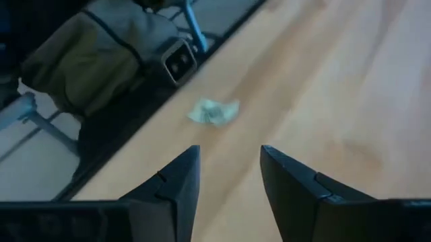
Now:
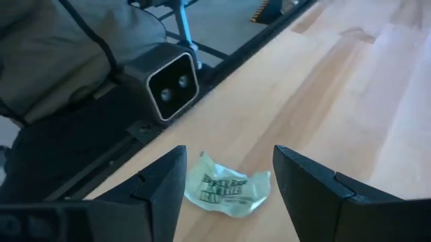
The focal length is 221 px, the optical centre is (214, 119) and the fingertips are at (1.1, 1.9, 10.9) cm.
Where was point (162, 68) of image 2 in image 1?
[170, 55]
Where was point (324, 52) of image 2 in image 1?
[288, 23]
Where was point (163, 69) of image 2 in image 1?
[171, 55]
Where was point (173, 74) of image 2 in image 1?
[177, 54]
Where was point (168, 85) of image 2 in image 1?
[175, 61]
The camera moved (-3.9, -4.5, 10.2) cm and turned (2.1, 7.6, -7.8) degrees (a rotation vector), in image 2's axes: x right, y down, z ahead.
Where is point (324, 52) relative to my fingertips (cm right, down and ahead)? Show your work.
In image 1: (288, 23)
Lens distortion: small
With the camera's turn undone = (288, 23) rotated by (-2.1, -7.6, 7.8) degrees = (267, 44)
Shift in x = 267 - 324 = -57 px
Pixels from centre = 267 - 214 = 53 px
Depth = (focal length * move right - pixels from centre * move ahead) / shift = (221 * (-3.9) - 53 * 10.2) / (-57) = (-861.9 - 540.6) / (-57) = -1402.5 / (-57) = 24.6 cm
Right of the camera ~ 12.5 cm
Down from the camera ~ -7.6 cm
Offset = (right, down, depth) - fingertips = (12.5, -7.6, 24.6) - (1.1, 1.9, 10.9) = (11.4, -9.5, 13.7) cm
Between the fingers? no
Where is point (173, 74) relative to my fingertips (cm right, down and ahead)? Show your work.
In image 1: (177, 54)
Lens distortion: small
With the camera's turn undone = (177, 54) rotated by (-2.1, -7.6, 7.8) degrees = (156, 54)
Shift in y = 54 - 74 = -20 px
Pixels from centre = 54 - 119 = -65 px
Depth = (focal length * move down - pixels from centre * move ahead) / shift = (221 * (-4.5) - (-65) * 10.2) / (-20) = (-994.5 - (-663)) / (-20) = -331.5 / (-20) = 16.6 cm
Right of the camera = (x - centre x) * depth / focal length = (173 - 214) * 16.6 / 221 = -3.1 cm
Down from the camera = (y - centre y) * depth / focal length = (74 - 119) * 16.6 / 221 = -3.4 cm
Offset = (right, down, depth) - fingertips = (-3.1, -3.4, 16.6) - (1.1, 1.9, 10.9) = (-4.2, -5.3, 5.7) cm
Between the fingers? no
